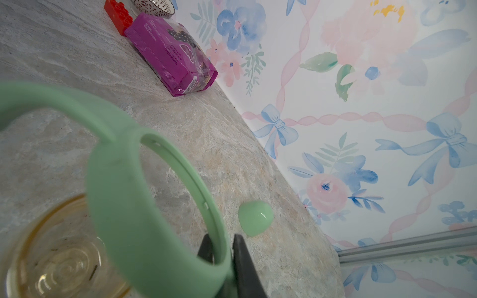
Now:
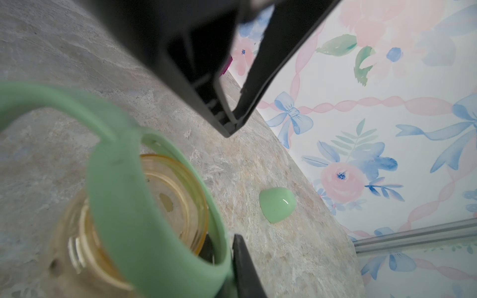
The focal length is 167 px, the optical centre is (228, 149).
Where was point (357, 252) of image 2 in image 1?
[341, 262]
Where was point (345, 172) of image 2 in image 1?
[329, 183]
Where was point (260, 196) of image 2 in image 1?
[240, 209]
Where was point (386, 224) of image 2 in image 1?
[369, 235]
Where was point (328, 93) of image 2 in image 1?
[312, 107]
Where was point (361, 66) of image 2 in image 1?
[341, 83]
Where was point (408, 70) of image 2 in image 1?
[384, 88]
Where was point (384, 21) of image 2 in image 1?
[362, 42]
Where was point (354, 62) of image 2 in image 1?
[335, 79]
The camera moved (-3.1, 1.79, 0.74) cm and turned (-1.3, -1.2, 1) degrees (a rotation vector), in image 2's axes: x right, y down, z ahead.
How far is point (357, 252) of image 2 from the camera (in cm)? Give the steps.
In image 1: (341, 262)
Lens distortion: small, but non-square pixels can throw off triangulation
Estimated depth ≈ 60.1 cm
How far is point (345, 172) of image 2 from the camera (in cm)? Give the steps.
In image 1: (329, 183)
Lens distortion: small
Without the rotation = (329, 183) rotated by (1.3, 1.2, -1) degrees = (334, 178)
Parallax in x = 334 − 345 = -11 px
Pixels from centre = 334 − 228 = 106 px
Depth = (focal length × move right − pixels from centre × move ahead) / parallax = (167 × (-3.1) − 106 × 0.74) / (-11) = (-517.7 − 78.44) / (-11) = -596.14 / (-11) = 54.2 cm
